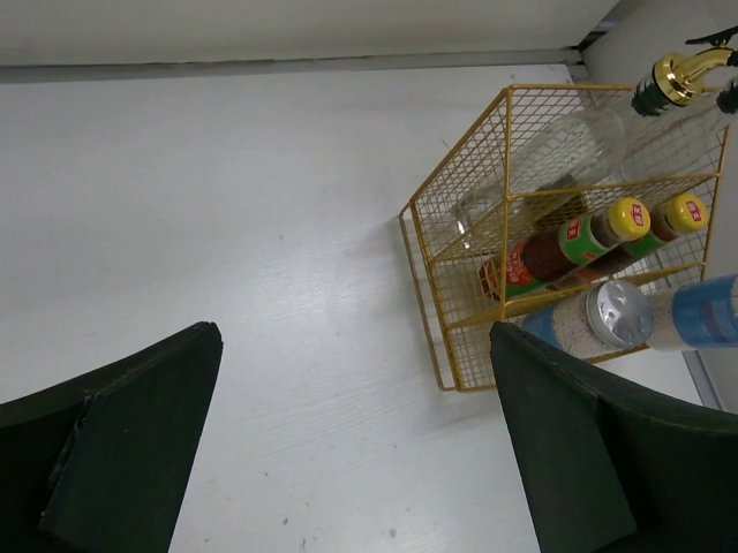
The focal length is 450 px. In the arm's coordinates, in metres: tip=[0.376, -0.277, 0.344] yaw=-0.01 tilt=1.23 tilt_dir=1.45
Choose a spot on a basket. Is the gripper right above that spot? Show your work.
Basket: pixel (444, 285)
Where the gripper would land: (269, 399)
Offset right in the picture ~ 0.189 m
Offset up in the picture ~ 0.131 m
Picture right, in the arm's axes = (cos(yaw), sin(yaw)) = (cos(-0.01), sin(-0.01)) = (1.000, -0.010)
Picture up, in the arm's axes = (-sin(yaw), cos(yaw)) = (0.010, 1.000)
Move = offset right * picture right + offset up * picture up = 0.189 * (1.000, -0.010) + 0.131 * (0.010, 1.000) = (0.190, 0.129) m
New position = tip + move = (0.376, -0.277) + (0.190, 0.129) = (0.566, -0.148) m
Distance to move = sqrt(0.190**2 + 0.129**2) = 0.230 m
Lined up (within 0.02 m)? 0.230 >= 0.02, so no
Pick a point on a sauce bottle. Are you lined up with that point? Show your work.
Sauce bottle: pixel (557, 250)
Where the gripper would land: (269, 399)
Offset right in the picture ~ 0.232 m
Offset up in the picture ~ 0.123 m
Picture right, in the arm's axes = (cos(yaw), sin(yaw)) = (cos(-0.01), sin(-0.01)) = (1.000, -0.010)
Picture up, in the arm's axes = (-sin(yaw), cos(yaw)) = (0.010, 1.000)
Move = offset right * picture right + offset up * picture up = 0.232 * (1.000, -0.010) + 0.123 * (0.010, 1.000) = (0.233, 0.121) m
New position = tip + move = (0.376, -0.277) + (0.233, 0.121) = (0.609, -0.156) m
Distance to move = sqrt(0.233**2 + 0.121**2) = 0.263 m
Lined up (within 0.02 m)? 0.263 >= 0.02, so no
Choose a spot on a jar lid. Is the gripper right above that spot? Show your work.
Jar lid: pixel (629, 216)
Where the gripper would land: (269, 399)
Offset right in the picture ~ 0.245 m
Offset up in the picture ~ 0.126 m
Picture right, in the arm's axes = (cos(yaw), sin(yaw)) = (cos(-0.01), sin(-0.01)) = (1.000, -0.010)
Picture up, in the arm's axes = (-sin(yaw), cos(yaw)) = (0.010, 1.000)
Move = offset right * picture right + offset up * picture up = 0.245 * (1.000, -0.010) + 0.126 * (0.010, 1.000) = (0.246, 0.124) m
New position = tip + move = (0.376, -0.277) + (0.246, 0.124) = (0.622, -0.153) m
Distance to move = sqrt(0.246**2 + 0.124**2) = 0.275 m
Lined up (within 0.02 m)? 0.275 >= 0.02, so no
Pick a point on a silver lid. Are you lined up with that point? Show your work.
Silver lid: pixel (618, 310)
Where the gripper would land: (269, 399)
Offset right in the picture ~ 0.259 m
Offset up in the picture ~ 0.062 m
Picture right, in the arm's axes = (cos(yaw), sin(yaw)) = (cos(-0.01), sin(-0.01)) = (1.000, -0.010)
Picture up, in the arm's axes = (-sin(yaw), cos(yaw)) = (0.010, 1.000)
Move = offset right * picture right + offset up * picture up = 0.259 * (1.000, -0.010) + 0.062 * (0.010, 1.000) = (0.260, 0.059) m
New position = tip + move = (0.376, -0.277) + (0.260, 0.059) = (0.636, -0.218) m
Distance to move = sqrt(0.260**2 + 0.059**2) = 0.267 m
Lined up (within 0.02 m)? 0.267 >= 0.02, so no
